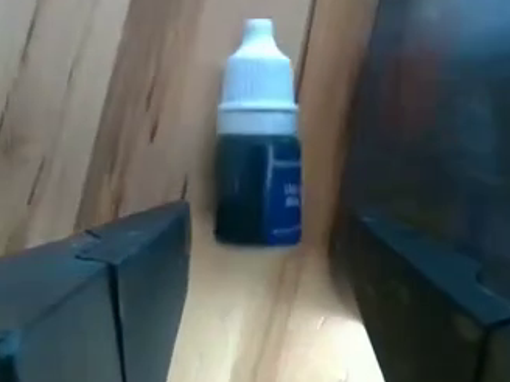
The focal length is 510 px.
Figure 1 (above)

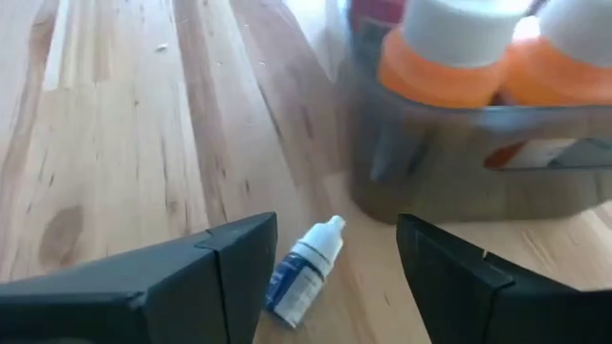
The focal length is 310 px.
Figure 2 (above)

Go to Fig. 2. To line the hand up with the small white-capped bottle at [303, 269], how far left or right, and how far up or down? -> Left: 0.013 m / down: 0.021 m
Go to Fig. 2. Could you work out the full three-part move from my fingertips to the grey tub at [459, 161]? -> Right: 0.037 m / up: 0.024 m / back: 0.001 m
